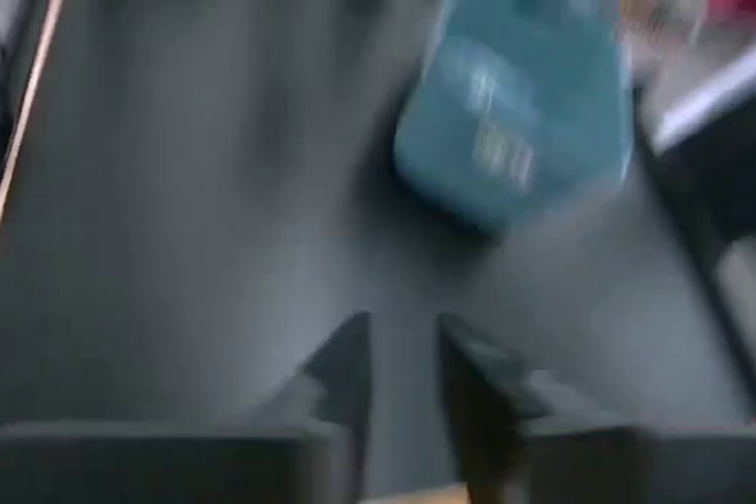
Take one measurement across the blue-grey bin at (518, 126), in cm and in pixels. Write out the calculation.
Physical size ≈ 20.0 cm
Edge pixels: (401, 116), (630, 116)
Size in the image = 630 − 401 = 229 px
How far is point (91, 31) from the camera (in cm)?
36.0
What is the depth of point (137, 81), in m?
0.355
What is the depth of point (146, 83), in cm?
35.7
